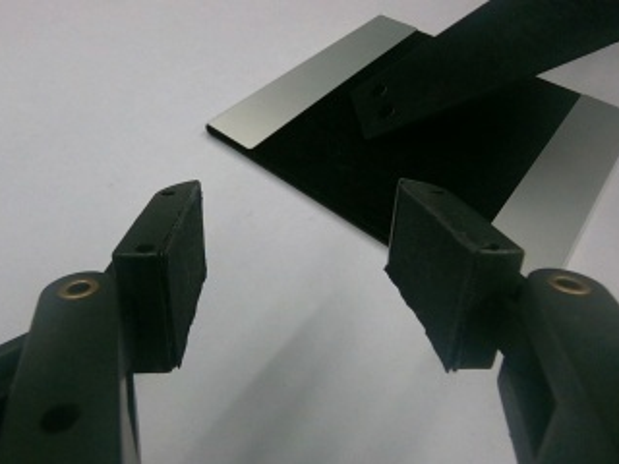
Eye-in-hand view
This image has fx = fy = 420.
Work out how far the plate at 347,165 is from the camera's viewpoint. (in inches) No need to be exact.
About 8 inches
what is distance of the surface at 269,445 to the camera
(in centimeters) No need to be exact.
About 12 centimeters
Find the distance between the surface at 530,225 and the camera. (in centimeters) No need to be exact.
About 19 centimeters
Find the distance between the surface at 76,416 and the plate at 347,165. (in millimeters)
About 165 millimeters
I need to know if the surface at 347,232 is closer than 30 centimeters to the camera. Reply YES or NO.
YES
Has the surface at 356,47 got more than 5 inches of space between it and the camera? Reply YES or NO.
YES
